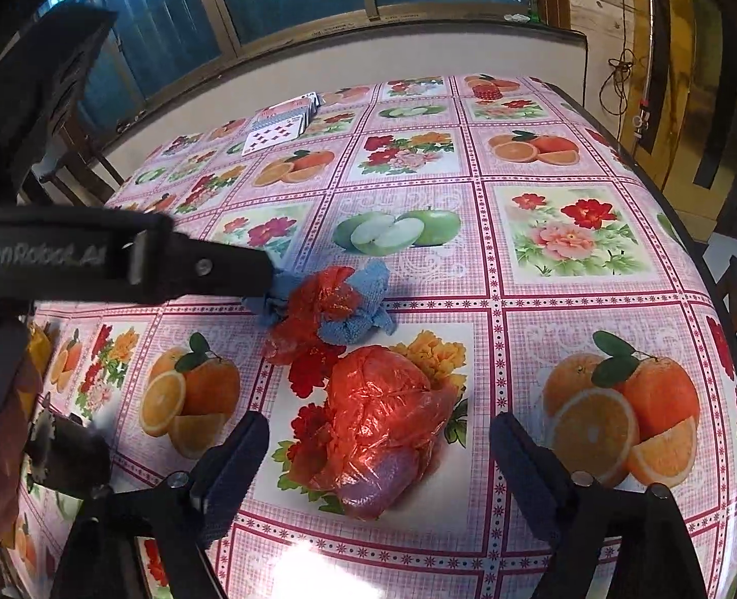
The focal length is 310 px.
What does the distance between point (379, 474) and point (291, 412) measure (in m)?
0.067

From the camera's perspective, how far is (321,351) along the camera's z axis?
0.539 ft

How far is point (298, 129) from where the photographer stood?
1.249ft

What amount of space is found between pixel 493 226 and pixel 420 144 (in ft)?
0.481

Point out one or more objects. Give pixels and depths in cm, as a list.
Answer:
- red plastic bag (385, 431): 9.9 cm
- table (598, 145): 22.4 cm

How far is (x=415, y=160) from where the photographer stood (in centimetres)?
26.7

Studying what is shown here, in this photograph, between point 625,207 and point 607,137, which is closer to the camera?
point 625,207

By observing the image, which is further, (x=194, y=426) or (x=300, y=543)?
(x=194, y=426)

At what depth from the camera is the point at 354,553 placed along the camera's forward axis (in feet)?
0.322

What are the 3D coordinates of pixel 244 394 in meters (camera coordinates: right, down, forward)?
(-0.069, 0.052, 0.159)

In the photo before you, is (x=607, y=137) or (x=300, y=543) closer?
(x=300, y=543)

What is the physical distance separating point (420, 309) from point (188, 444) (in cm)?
15.6

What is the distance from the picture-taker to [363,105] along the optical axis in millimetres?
409

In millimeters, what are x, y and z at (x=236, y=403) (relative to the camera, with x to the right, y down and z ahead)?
(-74, 57, 157)

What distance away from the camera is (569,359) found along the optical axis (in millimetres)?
124

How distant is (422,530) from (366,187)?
0.245m

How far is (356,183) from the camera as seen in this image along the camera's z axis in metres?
0.261

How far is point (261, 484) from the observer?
0.126 m
